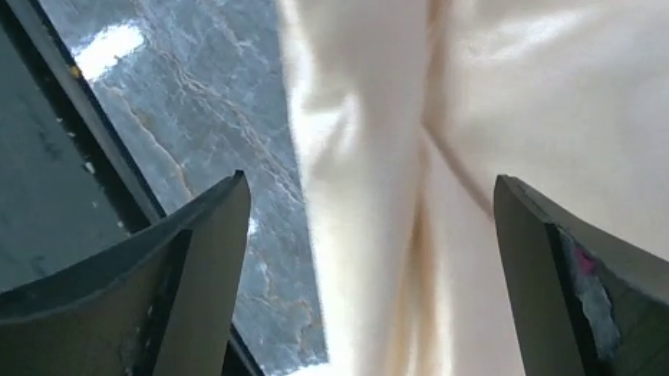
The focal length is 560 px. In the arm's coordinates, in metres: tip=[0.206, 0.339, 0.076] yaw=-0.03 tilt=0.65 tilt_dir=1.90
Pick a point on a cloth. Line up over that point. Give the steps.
Cloth: at (599, 20)
Where the gripper would land: (411, 132)
Error right in the picture ~ 0.061 m
Error up in the picture ~ 0.040 m
Picture right, in the arm's axes = (cos(yaw), sin(yaw)) = (cos(-0.03), sin(-0.03)) = (1.000, -0.030)
Picture up, in the arm's axes = (-sin(yaw), cos(yaw)) = (0.030, 1.000)
Move = error right * picture right + error up * picture up = 0.061 * (1.000, -0.030) + 0.040 * (0.030, 1.000) = (0.062, 0.038) m
Target = tip + move = (0.206, 0.339) + (0.062, 0.038) = (0.268, 0.377) m
Distance to move = sqrt(0.062**2 + 0.038**2) = 0.073 m
Lined up to begin with (within 0.02 m)? 0.073 >= 0.02, so no
